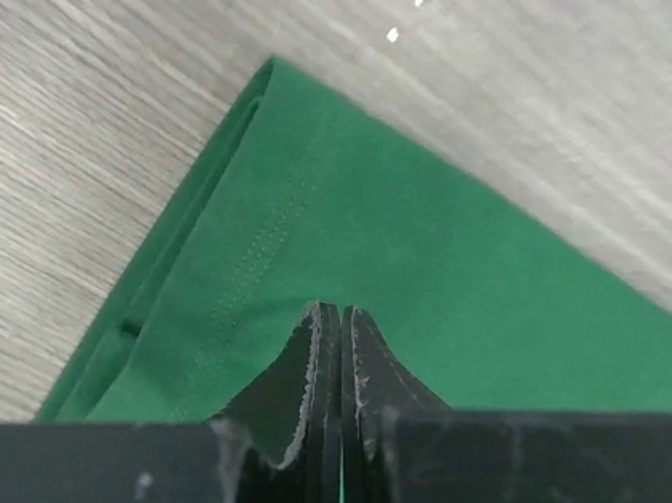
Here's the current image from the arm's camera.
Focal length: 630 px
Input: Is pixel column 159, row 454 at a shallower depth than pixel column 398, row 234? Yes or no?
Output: Yes
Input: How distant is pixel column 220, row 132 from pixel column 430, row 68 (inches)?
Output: 2.7 inches
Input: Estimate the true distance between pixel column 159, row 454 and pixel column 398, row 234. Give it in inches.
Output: 6.5 inches
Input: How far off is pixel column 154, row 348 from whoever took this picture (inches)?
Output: 7.4 inches
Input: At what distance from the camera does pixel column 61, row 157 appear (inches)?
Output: 7.1 inches
